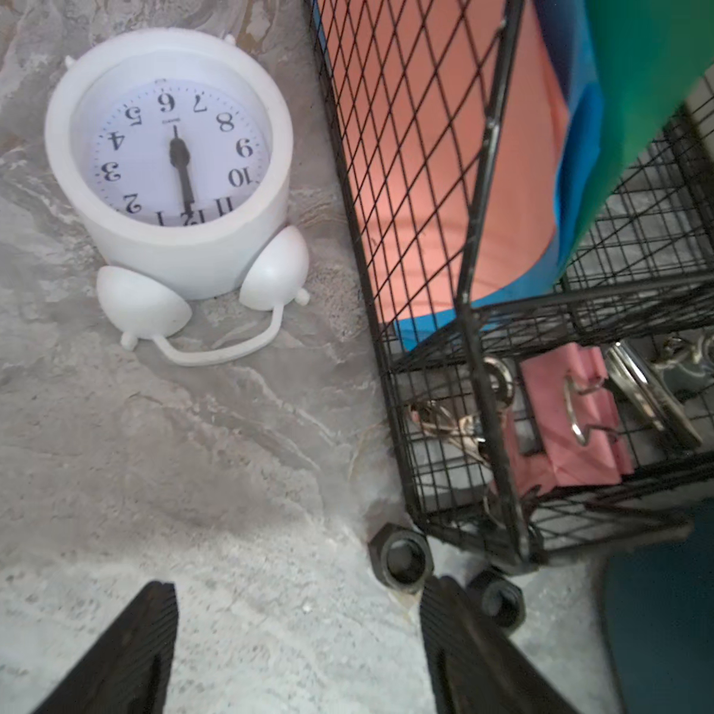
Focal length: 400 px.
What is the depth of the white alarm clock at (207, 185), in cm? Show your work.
True size ≈ 7.4 cm
Endpoints: (88, 229), (292, 154)
Apparent size = √((292 − 88)² + (229 − 154)²) = 217 px
Distance = focal length × true size ÷ apparent size = 400 × 7.4 ÷ 217 = 13.6 cm
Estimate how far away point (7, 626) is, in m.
0.138
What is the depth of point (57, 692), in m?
0.064
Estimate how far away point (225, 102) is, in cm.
15.3
